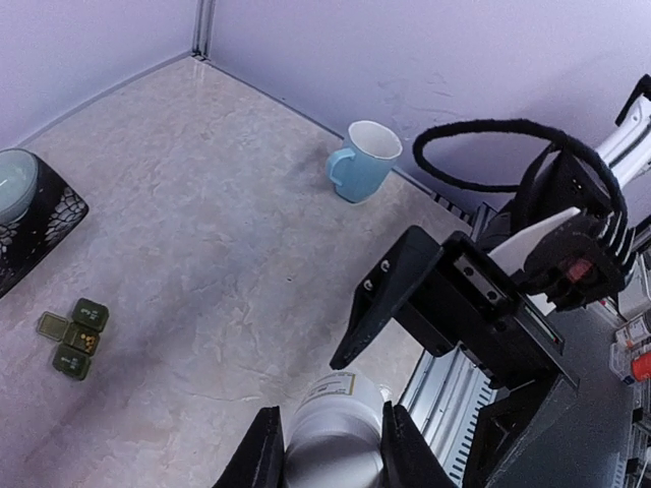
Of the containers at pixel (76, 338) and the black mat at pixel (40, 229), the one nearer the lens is the containers.
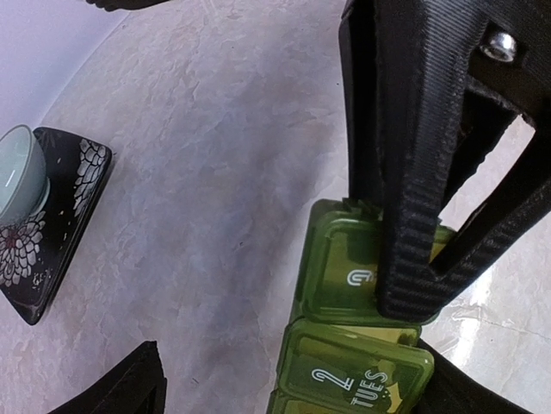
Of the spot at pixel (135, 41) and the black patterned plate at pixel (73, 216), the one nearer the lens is the black patterned plate at pixel (73, 216).
